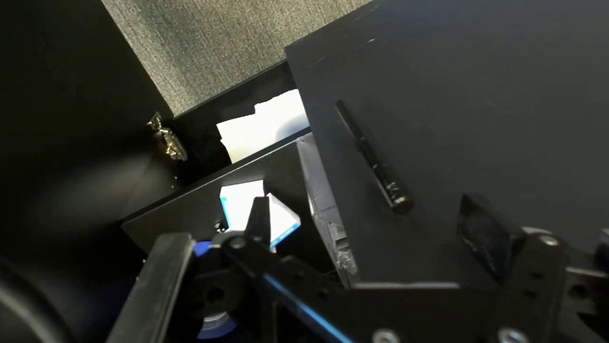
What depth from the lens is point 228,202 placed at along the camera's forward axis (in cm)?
47.1

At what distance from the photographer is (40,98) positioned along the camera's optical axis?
443 millimetres

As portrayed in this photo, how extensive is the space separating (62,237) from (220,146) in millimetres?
479

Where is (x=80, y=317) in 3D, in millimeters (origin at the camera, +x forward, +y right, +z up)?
(378, -245, -157)

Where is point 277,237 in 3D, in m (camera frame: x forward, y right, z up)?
(0.476, -0.039, -0.087)

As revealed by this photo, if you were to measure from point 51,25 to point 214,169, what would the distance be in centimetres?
43.6

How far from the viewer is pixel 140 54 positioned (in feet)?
2.841

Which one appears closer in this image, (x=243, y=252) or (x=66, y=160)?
(x=243, y=252)

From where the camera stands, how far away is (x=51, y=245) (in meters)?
0.376

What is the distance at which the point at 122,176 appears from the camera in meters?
0.551

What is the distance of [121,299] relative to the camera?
17.53 inches

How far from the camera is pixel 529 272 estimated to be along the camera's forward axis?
0.289ft

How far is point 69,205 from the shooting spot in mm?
422

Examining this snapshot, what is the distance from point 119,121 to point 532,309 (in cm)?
65.4

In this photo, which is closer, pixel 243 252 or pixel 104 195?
pixel 243 252

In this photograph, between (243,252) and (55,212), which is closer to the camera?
(243,252)

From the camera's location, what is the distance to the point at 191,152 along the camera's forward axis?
0.837 metres

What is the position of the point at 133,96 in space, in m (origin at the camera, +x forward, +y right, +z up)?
(0.682, -0.338, 0.149)

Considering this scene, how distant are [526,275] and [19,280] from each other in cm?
40.9

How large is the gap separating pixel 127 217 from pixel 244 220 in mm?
175

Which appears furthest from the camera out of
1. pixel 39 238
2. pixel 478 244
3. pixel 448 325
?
pixel 39 238

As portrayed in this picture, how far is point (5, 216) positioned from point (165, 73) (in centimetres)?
63.4

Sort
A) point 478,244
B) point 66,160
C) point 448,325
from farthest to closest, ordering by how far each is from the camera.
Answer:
point 66,160 → point 478,244 → point 448,325
